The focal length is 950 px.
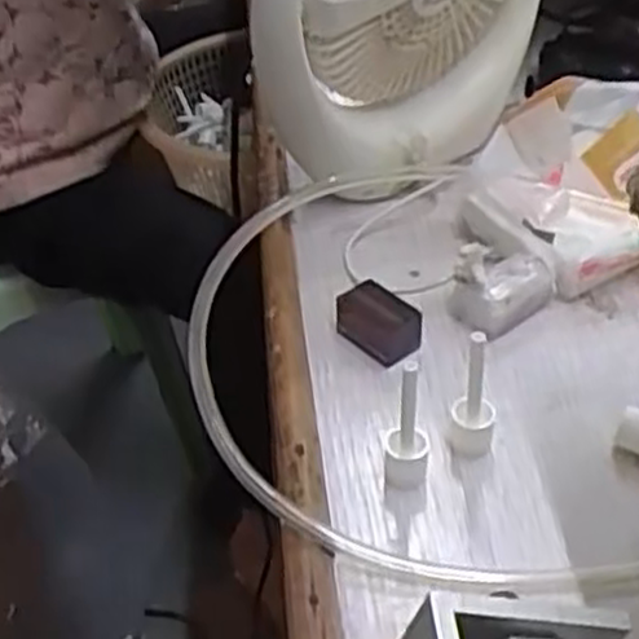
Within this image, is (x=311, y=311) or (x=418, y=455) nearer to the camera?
(x=418, y=455)

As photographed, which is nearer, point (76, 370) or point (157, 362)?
point (157, 362)

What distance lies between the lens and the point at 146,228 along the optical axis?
968 millimetres

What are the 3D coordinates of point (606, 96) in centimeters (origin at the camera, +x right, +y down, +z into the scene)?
(16.2, -12.6, 54.0)

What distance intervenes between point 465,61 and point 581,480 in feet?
0.956

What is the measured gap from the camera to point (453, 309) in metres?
0.494

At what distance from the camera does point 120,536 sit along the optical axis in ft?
4.079

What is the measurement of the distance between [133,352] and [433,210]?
41.27 inches

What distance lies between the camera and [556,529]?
397 mm

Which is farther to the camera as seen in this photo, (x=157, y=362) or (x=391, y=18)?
(x=157, y=362)

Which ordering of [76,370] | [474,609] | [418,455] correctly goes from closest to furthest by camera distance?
[474,609] < [418,455] < [76,370]

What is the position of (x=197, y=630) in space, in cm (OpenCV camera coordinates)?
(-15.0, 38.0, 116.4)

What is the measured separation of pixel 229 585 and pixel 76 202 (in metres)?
0.532

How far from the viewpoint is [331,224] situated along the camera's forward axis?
0.562 m

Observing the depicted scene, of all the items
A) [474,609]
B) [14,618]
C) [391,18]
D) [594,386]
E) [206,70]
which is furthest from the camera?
[206,70]

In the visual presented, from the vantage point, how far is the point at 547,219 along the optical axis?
1.572 ft

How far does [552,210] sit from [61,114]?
0.568 metres

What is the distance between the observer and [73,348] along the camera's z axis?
142.3cm

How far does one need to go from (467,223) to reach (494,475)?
0.560 ft

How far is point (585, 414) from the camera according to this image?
442 mm

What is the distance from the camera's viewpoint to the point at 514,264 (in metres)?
0.490

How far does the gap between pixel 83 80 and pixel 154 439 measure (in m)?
0.741

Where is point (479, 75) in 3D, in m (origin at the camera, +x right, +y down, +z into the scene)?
(0.102, -0.156, 0.606)
